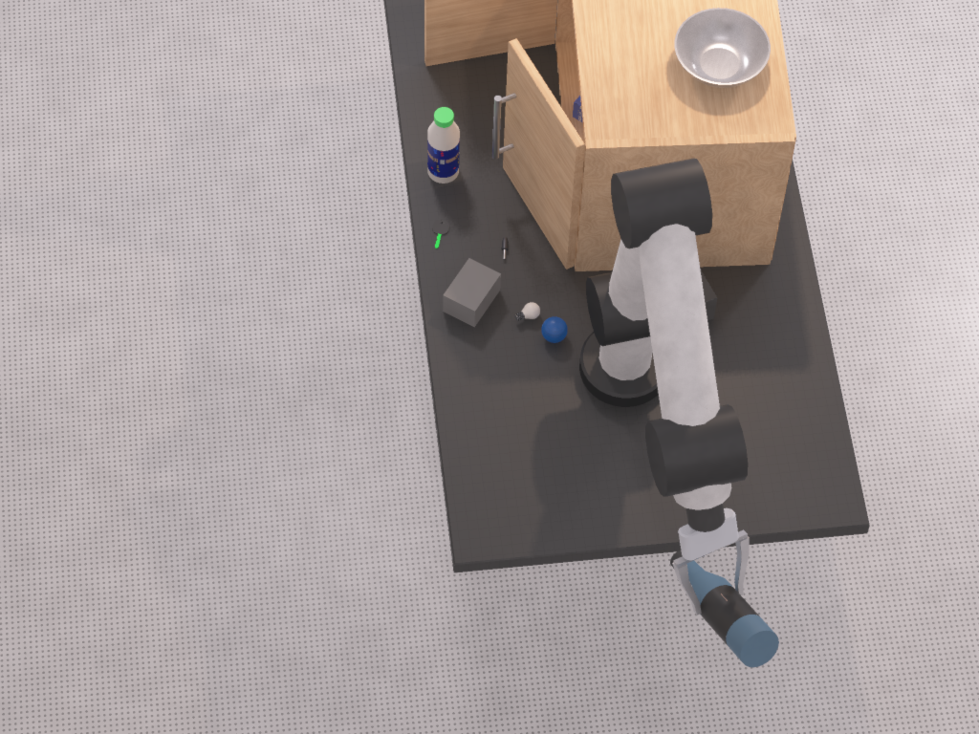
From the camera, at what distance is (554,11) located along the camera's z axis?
14.360 ft

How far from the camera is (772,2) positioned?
13.421 ft

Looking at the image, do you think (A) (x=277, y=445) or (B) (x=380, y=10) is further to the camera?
(B) (x=380, y=10)

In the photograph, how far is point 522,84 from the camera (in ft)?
13.329

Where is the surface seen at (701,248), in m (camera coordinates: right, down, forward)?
(0.325, -0.181, 4.194)

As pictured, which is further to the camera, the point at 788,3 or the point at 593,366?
the point at 788,3

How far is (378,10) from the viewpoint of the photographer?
533.4cm

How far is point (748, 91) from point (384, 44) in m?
1.429

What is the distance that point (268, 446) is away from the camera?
4832 millimetres

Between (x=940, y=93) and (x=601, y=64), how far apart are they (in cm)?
142.4

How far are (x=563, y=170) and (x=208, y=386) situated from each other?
3.593 ft

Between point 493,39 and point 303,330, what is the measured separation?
79.9 cm

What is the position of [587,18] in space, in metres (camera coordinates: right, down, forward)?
(0.146, -0.519, 4.068)

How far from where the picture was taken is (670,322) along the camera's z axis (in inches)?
142.18

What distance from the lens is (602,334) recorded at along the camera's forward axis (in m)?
3.949

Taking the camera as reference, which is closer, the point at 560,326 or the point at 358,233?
the point at 560,326

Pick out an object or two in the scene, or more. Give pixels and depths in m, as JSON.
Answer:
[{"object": "bulb", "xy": [529, 312], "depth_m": 4.163}, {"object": "ball", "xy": [554, 330], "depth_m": 4.131}]

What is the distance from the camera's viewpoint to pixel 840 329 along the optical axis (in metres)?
4.982
